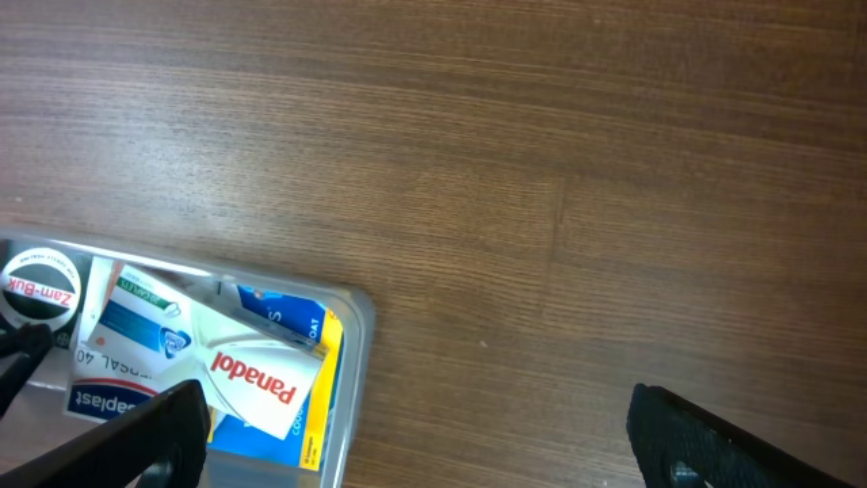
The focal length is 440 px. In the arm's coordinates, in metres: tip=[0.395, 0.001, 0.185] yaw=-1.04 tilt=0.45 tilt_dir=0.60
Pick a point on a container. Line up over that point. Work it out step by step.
Container: at (34, 420)
Where the gripper would land: (440, 300)
Offset right in the image ≈ -0.290 m
Offset up in the image ≈ -0.089 m
Image right, in the arm's axes = (cos(yaw), sin(yaw)) = (cos(-1.04), sin(-1.04)) = (0.506, -0.862)
Image up, in the arm's axes = (-sin(yaw), cos(yaw)) = (0.862, 0.506)
Move = offset right × image right + offset up × image up = -0.290 × (0.506, -0.862) + (-0.089) × (0.862, 0.506) = (-0.223, 0.205) m
Goal = tip + move = (0.395, 0.001) + (-0.223, 0.205) = (0.172, 0.206) m
Length of the move = √((-0.223)² + 0.205²) = 0.303 m
Lined up to begin with (within 0.02 m)? 0.303 ≥ 0.02, so no
